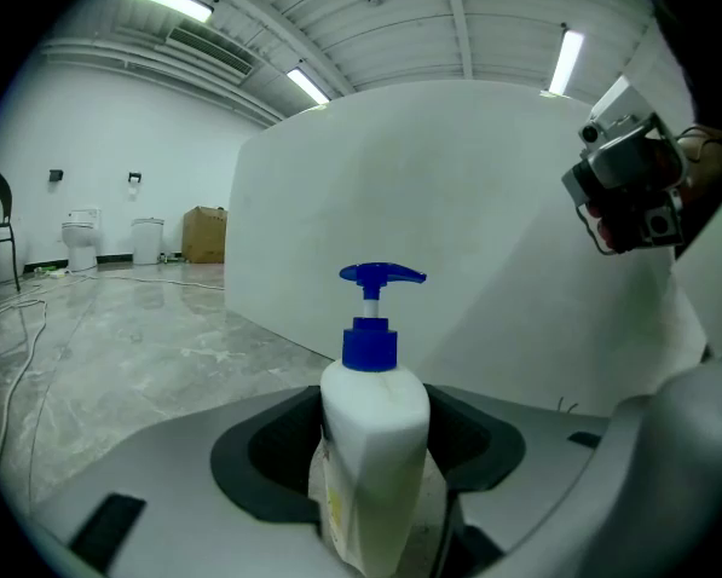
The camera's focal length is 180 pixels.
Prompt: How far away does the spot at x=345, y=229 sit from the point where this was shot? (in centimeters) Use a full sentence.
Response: Looking through the camera, the spot at x=345, y=229 is about 31 cm away.

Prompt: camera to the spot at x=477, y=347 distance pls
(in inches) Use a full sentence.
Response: From the lens, the spot at x=477, y=347 is about 9 in away.

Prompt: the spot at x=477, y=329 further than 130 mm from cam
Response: Yes

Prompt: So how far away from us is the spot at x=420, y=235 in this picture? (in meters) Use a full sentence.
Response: The distance between the lens and the spot at x=420, y=235 is 0.26 m.

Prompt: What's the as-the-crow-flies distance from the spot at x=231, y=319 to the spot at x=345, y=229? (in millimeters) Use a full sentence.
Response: The distance from the spot at x=231, y=319 to the spot at x=345, y=229 is 424 mm.

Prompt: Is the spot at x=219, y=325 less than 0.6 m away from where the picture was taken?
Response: Yes

